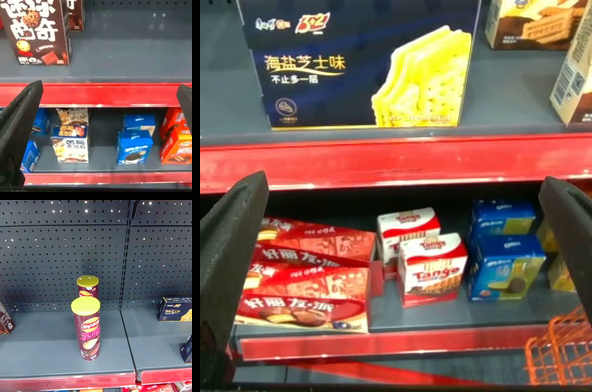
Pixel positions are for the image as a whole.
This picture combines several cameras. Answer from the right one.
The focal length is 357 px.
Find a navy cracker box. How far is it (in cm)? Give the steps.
Position in the image: (361, 60)
Endpoints: (255, 64), (468, 64)
Apparent size = 468 - 255 = 213 px
Actual size ≈ 16.5 cm
Distance from the camera = focal length · actual size / apparent size = 357 · 16.5 / 213 = 27.7 cm
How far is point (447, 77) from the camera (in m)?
0.290
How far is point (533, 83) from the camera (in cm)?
38.2
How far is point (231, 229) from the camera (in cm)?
9.2
